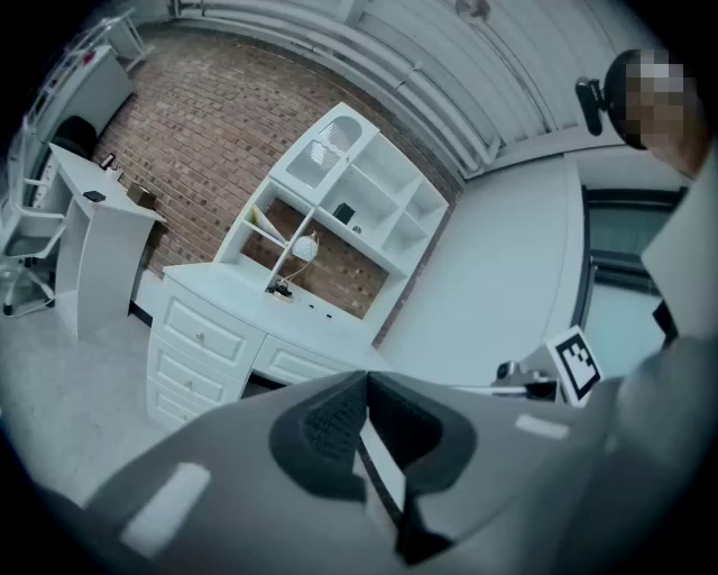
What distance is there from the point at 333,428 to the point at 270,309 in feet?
2.21

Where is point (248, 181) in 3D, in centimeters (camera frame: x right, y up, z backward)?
(-75.5, 69.2, -88.7)

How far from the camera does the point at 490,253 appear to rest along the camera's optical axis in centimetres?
100.6

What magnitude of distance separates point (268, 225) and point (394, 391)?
87.8cm

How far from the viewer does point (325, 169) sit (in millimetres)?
780

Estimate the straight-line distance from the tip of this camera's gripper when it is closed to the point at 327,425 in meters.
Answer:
0.05

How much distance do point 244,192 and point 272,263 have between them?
516mm

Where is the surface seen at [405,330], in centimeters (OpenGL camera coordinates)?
(33.7, -35.4, -129.6)

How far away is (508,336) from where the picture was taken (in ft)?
2.29

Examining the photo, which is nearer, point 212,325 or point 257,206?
point 212,325

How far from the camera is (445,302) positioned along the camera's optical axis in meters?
1.13

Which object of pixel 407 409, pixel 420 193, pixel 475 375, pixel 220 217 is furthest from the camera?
pixel 420 193

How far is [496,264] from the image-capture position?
938 millimetres

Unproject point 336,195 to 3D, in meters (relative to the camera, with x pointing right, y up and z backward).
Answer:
(-0.180, 0.602, -1.045)

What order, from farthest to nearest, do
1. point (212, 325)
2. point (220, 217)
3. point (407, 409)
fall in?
1. point (220, 217)
2. point (212, 325)
3. point (407, 409)

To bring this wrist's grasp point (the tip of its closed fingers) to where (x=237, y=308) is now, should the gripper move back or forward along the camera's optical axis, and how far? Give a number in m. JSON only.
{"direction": "forward", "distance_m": 0.357}

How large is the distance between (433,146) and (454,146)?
1.033 feet

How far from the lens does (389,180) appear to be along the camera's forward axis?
1.15 m

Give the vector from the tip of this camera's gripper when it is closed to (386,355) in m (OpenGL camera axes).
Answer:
(0.183, -0.511, -1.201)

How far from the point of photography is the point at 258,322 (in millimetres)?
480

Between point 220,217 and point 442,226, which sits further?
point 442,226

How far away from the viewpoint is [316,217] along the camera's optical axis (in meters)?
0.96

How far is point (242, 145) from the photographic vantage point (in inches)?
31.88

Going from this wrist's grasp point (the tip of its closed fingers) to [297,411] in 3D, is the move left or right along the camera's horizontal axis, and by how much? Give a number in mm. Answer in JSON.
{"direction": "left", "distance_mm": 33}

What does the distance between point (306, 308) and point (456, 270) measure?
1.10 m

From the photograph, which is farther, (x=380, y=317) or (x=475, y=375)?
(x=380, y=317)

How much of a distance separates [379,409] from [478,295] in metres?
1.12
